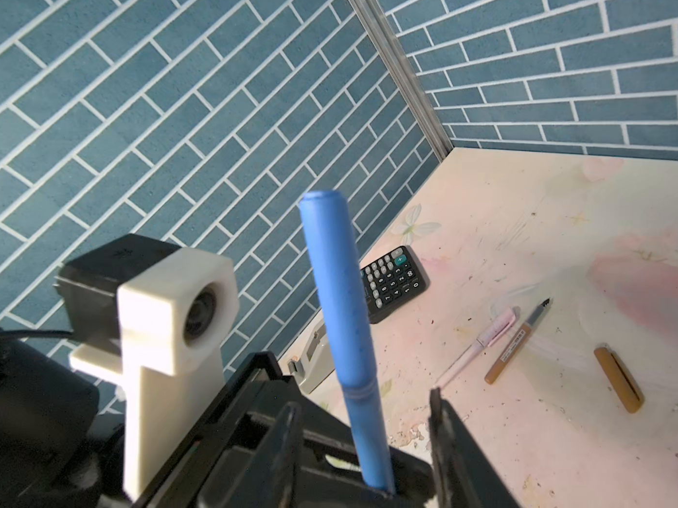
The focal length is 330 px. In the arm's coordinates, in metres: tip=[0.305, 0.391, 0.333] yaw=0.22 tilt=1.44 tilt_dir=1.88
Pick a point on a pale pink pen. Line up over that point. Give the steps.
Pale pink pen: at (490, 334)
Where the gripper would land: below the image
Offset right in the image ≈ 0.003 m
Offset up in the image ≈ 0.219 m
Image right, in the arm's axes = (cos(yaw), sin(yaw)) = (cos(0.22), sin(0.22)) = (0.976, 0.218)
Image up, in the arm's axes = (-sin(yaw), cos(yaw)) = (-0.218, 0.976)
Move = offset right × image right + offset up × image up = 0.003 × (0.976, 0.218) + 0.219 × (-0.218, 0.976) = (-0.045, 0.214) m
New position = tip + move = (0.305, 0.391) + (-0.045, 0.214) = (0.260, 0.605) m
Length of the move = √((-0.045)² + 0.214²) = 0.219 m
Lined up already (within 0.02 m)? 0.219 ≥ 0.02, so no
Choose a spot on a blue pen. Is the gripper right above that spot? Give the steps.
Blue pen: at (325, 215)
Where the gripper would land: below the image
Offset right in the image ≈ 0.024 m
Offset up in the image ≈ 0.018 m
Image right, in the arm's axes = (cos(yaw), sin(yaw)) = (cos(0.22), sin(0.22)) = (0.976, 0.218)
Image up, in the arm's axes = (-sin(yaw), cos(yaw)) = (-0.218, 0.976)
Move = offset right × image right + offset up × image up = 0.024 × (0.976, 0.218) + 0.018 × (-0.218, 0.976) = (0.019, 0.023) m
New position = tip + move = (0.305, 0.391) + (0.019, 0.023) = (0.324, 0.414) m
Length of the move = √(0.019² + 0.023²) = 0.030 m
Lined up (within 0.02 m)? 0.030 ≥ 0.02, so no
